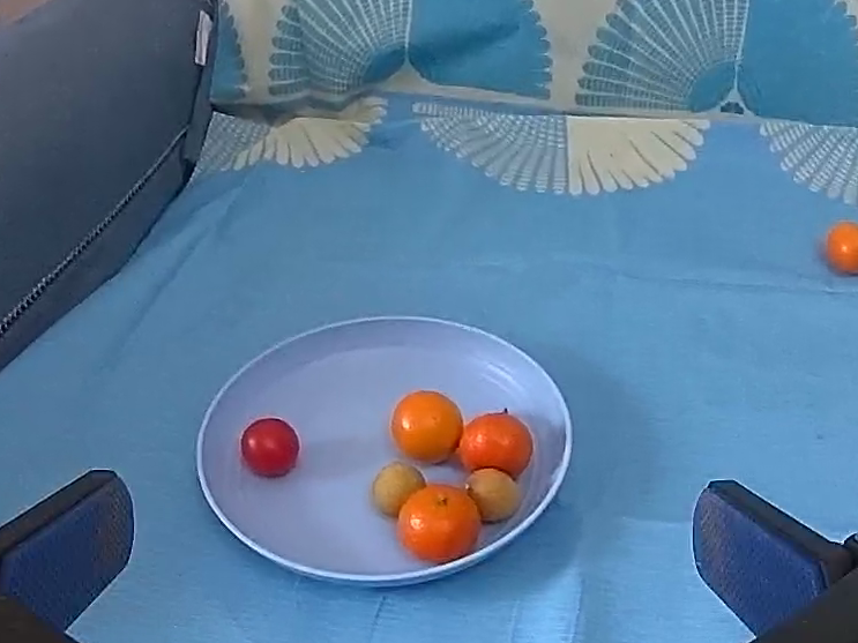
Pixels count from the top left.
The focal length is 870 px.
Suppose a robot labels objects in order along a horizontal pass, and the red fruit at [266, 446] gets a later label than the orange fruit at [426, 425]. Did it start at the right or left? Right
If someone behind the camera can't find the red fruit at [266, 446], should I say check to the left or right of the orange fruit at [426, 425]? Left
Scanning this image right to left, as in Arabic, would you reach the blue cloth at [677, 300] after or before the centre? Before
